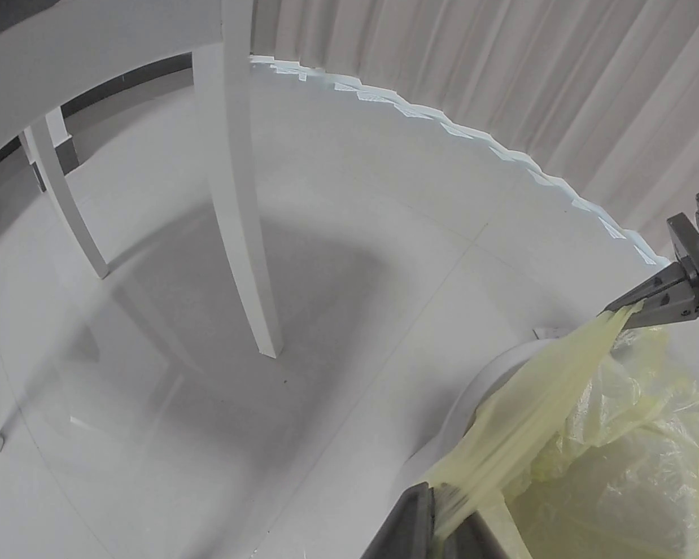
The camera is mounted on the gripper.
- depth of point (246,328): 43 cm
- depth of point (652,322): 14 cm
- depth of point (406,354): 42 cm
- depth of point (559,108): 84 cm
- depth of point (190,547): 24 cm
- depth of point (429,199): 72 cm
